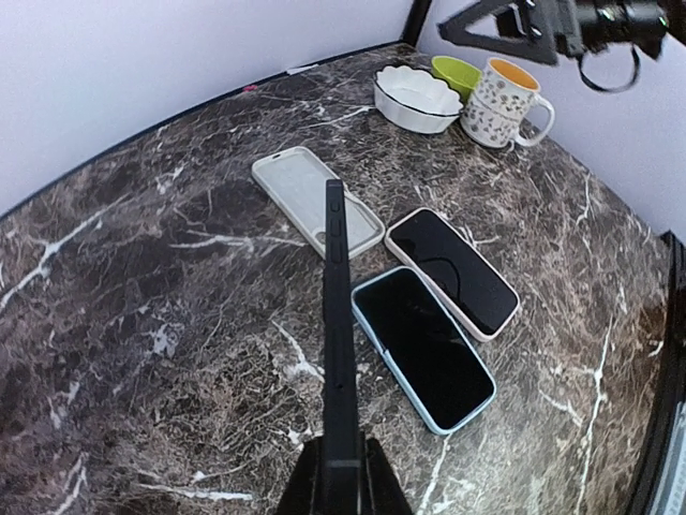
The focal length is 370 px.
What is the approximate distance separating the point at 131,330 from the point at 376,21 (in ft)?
2.298

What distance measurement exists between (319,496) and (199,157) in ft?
1.295

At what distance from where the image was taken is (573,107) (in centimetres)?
58.1

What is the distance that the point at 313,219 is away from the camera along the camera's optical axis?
36.5cm

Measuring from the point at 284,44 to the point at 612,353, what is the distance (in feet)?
2.105

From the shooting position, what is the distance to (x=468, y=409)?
27.9cm

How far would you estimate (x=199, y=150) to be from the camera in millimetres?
398

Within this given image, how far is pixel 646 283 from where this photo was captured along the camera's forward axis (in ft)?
1.434

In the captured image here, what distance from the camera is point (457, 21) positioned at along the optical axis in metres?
0.210

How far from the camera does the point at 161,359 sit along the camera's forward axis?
265 mm

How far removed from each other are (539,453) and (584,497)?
0.080 m

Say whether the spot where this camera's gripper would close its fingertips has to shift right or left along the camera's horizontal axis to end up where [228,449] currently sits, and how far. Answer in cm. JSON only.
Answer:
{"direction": "left", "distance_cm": 8.0}

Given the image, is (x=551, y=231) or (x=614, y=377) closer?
(x=614, y=377)

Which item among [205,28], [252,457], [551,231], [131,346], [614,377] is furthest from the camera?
[551,231]

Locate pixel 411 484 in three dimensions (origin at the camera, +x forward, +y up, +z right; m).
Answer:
(0.248, -0.177, 0.060)

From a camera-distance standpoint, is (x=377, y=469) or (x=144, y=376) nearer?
(x=377, y=469)

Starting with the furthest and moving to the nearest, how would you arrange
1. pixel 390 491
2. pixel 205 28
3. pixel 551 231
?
pixel 551 231 > pixel 205 28 > pixel 390 491

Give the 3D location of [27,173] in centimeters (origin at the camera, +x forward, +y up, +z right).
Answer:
(31.8, 10.0, -36.0)

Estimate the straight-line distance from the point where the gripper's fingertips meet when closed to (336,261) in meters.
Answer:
0.058

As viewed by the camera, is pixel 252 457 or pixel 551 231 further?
pixel 551 231

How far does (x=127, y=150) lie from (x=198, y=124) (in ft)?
0.316

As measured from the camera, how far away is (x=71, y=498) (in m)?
0.186

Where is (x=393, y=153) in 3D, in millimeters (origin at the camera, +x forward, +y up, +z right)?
(457, 135, 77)

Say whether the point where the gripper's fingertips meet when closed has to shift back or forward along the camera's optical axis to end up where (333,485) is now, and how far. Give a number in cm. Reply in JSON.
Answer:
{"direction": "back", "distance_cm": 2.9}

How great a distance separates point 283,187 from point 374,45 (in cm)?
50.7

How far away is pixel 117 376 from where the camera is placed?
0.249 meters

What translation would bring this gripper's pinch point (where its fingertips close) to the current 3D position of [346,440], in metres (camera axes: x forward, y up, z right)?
(-0.022, 0.016, 0.000)
